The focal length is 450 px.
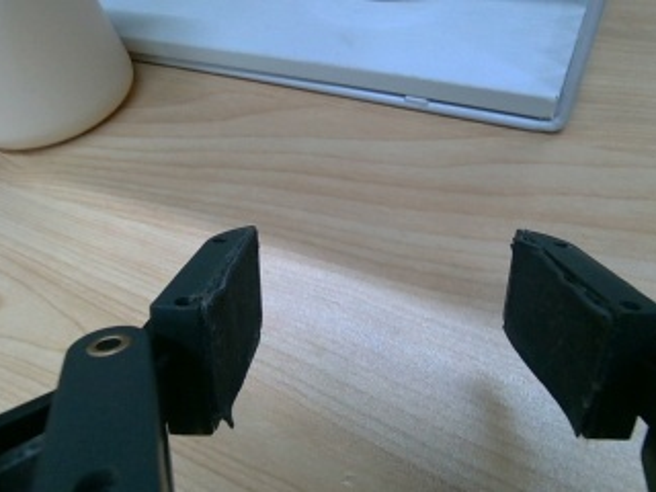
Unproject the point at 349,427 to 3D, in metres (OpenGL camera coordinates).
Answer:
(0.006, -0.047, -0.116)

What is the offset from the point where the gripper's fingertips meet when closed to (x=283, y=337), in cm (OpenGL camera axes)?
(-2.7, -2.1, -2.3)

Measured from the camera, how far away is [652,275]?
5.03 inches

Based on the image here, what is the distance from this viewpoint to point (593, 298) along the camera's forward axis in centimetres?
7.0

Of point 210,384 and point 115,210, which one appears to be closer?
point 210,384

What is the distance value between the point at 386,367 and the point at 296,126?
4.68 inches

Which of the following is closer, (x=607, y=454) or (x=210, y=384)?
(x=210, y=384)

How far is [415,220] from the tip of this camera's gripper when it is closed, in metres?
0.049

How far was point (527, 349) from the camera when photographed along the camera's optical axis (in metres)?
0.089

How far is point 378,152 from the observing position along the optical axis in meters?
0.180

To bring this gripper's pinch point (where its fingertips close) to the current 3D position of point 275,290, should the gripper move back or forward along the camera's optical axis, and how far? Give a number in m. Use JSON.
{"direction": "forward", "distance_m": 0.034}

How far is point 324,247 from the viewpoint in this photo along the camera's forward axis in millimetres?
154

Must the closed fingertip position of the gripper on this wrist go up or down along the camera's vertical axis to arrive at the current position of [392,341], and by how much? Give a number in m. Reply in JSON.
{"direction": "down", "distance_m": 0.021}

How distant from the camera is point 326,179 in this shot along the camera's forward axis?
0.573 feet

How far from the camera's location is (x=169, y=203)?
0.180 metres

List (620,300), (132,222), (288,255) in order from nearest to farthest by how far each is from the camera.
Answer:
(620,300), (288,255), (132,222)

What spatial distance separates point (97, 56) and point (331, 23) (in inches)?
4.39

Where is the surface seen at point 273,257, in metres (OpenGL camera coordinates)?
(-0.019, -0.004, -0.155)

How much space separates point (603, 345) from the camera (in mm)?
66

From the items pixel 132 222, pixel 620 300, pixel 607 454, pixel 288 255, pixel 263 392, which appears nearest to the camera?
pixel 620 300

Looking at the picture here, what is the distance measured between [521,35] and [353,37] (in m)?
0.075

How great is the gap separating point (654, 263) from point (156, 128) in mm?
207

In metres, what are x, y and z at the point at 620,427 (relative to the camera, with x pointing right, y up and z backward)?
(0.047, -0.029, -0.069)

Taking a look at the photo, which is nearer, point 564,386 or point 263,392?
point 564,386

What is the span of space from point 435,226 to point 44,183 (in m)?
0.170

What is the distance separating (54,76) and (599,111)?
0.231 m

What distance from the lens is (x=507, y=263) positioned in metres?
0.138
